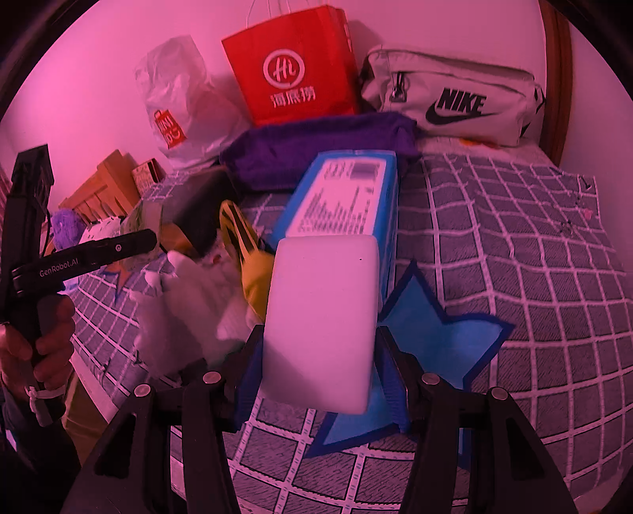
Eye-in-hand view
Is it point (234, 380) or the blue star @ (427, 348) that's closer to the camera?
Point (234, 380) is closer to the camera.
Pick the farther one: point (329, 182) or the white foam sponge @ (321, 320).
Point (329, 182) is farther.
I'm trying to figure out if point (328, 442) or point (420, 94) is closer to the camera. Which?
Point (328, 442) is closer.
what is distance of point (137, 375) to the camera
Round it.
I'd estimate 19 centimeters.
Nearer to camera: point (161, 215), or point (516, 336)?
Closer: point (516, 336)
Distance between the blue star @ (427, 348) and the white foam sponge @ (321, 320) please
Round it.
Close to 10 centimeters.
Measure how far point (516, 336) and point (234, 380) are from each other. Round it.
Around 19 centimeters.
